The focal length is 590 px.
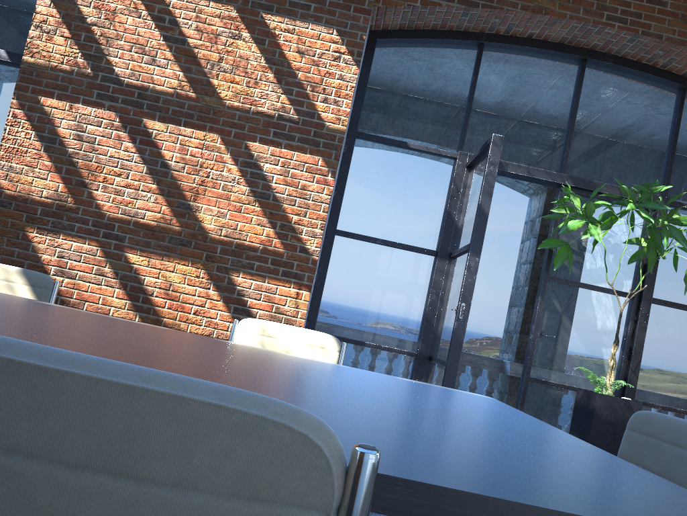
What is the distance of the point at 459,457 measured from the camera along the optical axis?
100 cm

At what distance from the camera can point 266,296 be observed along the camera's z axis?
4291 millimetres

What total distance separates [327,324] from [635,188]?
9.12 ft

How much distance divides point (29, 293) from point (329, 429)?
2807 mm

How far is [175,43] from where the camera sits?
439 cm

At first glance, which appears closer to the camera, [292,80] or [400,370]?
[292,80]

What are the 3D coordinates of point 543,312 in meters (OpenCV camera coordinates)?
(1.62, 0.25, 4.83)

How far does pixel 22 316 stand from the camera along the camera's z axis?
1772 millimetres

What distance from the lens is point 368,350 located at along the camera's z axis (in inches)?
188

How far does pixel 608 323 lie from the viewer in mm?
4838

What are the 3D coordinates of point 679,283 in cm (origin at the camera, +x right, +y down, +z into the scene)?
(276, 1, 488)

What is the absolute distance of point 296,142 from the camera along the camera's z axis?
14.3 ft

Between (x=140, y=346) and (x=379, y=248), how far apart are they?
10.9ft

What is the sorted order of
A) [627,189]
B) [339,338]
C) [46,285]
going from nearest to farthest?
[46,285] → [627,189] → [339,338]

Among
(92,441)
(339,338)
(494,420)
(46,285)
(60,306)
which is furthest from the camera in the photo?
(339,338)

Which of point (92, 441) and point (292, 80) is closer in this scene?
point (92, 441)

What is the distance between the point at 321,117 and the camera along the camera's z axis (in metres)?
4.39

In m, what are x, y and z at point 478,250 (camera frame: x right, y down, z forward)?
(0.91, -0.21, 3.99)

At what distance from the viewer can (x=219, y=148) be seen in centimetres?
435

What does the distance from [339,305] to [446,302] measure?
85 centimetres

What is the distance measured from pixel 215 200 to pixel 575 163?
294 centimetres

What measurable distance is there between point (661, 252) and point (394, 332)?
6.75 ft

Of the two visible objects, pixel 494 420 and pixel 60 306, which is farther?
pixel 60 306
